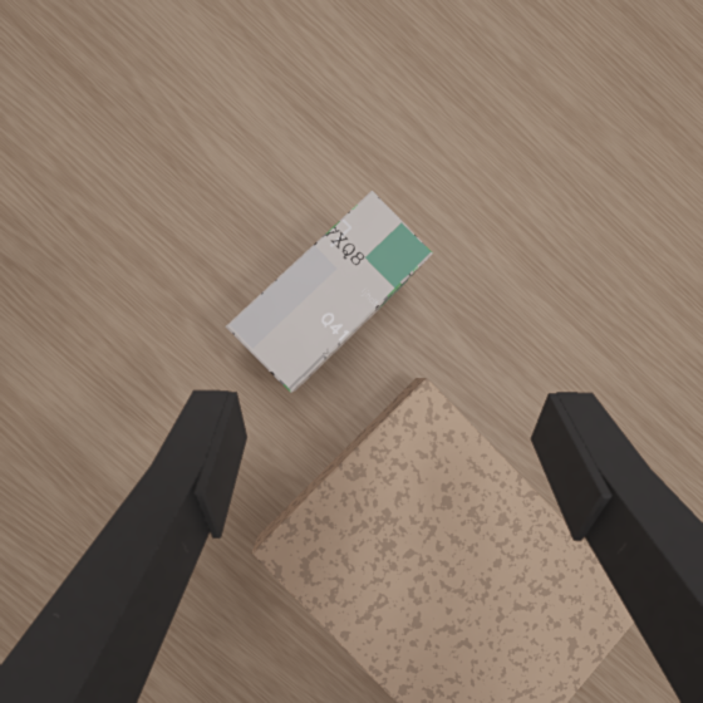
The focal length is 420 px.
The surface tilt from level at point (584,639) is 0°.
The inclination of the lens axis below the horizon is 83°.
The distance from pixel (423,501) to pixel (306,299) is 4.3 inches.
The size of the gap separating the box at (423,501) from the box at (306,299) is 1.6 inches.
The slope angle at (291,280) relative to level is 0°.
